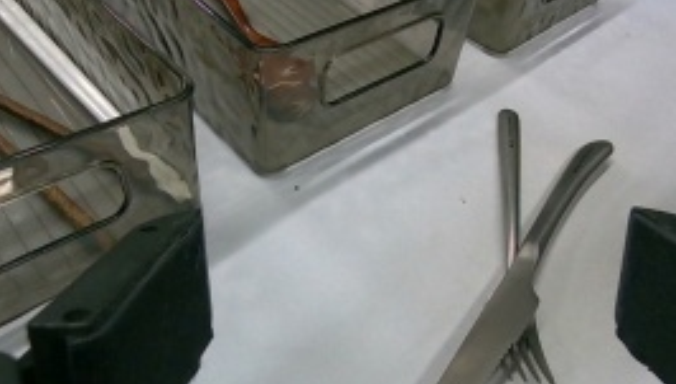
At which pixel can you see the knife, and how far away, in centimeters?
(491, 326), 22.2 centimeters

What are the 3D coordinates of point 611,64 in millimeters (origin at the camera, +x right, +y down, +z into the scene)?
(197, -92, 387)

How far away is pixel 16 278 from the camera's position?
0.205 meters

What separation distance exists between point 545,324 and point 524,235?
0.161 feet

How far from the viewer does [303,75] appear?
9.82 inches

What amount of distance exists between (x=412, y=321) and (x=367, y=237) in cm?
4.8

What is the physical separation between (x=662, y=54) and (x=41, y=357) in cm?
45.8

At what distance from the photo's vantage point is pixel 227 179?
28.2 cm

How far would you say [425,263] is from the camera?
0.257 metres

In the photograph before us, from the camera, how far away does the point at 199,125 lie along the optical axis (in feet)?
1.004

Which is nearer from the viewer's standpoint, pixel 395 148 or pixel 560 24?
pixel 395 148

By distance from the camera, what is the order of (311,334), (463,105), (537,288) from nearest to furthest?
(311,334), (537,288), (463,105)

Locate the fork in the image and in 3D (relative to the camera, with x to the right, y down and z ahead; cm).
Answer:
[512,169], at (9.6, -1.3, 29.9)

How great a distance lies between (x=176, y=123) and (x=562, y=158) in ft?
0.717

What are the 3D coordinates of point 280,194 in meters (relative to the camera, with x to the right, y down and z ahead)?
(-0.028, 0.001, 0.278)

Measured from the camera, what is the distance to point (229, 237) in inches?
10.14

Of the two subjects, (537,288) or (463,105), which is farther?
(463,105)

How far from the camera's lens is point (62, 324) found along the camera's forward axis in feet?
0.214

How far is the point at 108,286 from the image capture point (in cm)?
7.4
